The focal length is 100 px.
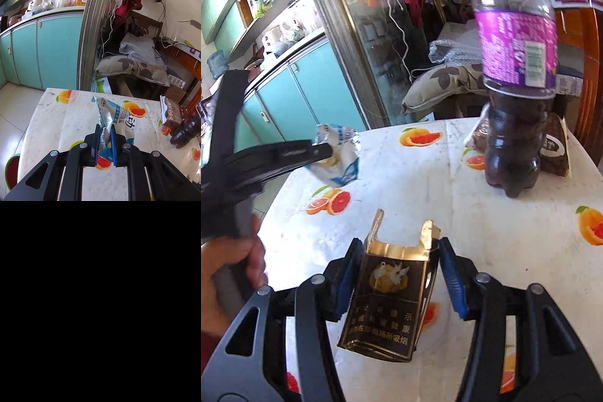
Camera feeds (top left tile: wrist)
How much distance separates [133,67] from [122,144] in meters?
0.515

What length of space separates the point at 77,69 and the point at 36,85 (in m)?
0.708

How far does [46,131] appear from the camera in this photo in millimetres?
162

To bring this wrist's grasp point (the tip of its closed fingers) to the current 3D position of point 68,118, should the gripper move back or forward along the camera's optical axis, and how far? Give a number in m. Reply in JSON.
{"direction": "forward", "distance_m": 0.066}

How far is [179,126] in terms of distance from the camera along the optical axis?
0.173m

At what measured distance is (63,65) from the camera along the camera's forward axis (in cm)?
63.4

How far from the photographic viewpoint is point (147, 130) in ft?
0.674

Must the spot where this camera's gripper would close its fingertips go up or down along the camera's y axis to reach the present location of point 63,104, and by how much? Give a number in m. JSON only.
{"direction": "up", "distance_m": 0.030}

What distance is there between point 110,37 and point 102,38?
0.058 m

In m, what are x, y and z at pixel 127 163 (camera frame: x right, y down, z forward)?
(0.021, 0.051, 0.062)

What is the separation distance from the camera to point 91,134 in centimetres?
9.7

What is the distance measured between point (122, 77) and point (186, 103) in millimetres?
1425

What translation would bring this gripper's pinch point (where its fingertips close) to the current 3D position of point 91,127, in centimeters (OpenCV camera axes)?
(-2.5, 1.6, 6.1)

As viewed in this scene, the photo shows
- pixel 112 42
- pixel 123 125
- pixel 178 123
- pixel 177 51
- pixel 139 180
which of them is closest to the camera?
pixel 139 180

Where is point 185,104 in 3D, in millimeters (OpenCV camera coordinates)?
(1472, 57, 1159)

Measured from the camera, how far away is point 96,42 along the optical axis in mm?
301

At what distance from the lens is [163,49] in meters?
0.606

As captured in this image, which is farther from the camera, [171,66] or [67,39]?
[171,66]

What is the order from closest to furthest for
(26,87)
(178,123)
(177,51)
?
(178,123) → (177,51) → (26,87)

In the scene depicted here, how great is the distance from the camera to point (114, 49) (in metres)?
0.587

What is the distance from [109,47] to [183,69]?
40.82 inches

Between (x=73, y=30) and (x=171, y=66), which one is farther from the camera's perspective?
(x=171, y=66)

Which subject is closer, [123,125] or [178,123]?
[123,125]

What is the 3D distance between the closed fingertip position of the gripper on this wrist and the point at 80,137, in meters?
0.068

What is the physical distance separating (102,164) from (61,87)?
2.504ft

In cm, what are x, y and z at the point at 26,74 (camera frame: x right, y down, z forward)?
(-76.7, -27.1, 74.0)

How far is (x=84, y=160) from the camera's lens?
64 mm
